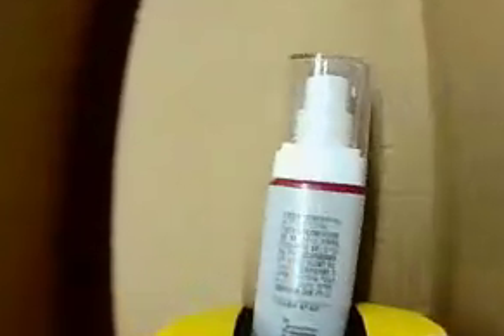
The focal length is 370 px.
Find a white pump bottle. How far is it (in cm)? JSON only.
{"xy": [307, 253], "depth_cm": 10.0}
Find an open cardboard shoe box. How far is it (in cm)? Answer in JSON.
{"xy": [12, 167], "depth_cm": 9.3}
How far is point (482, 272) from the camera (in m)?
0.09
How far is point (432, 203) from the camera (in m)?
0.13
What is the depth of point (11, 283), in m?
0.09
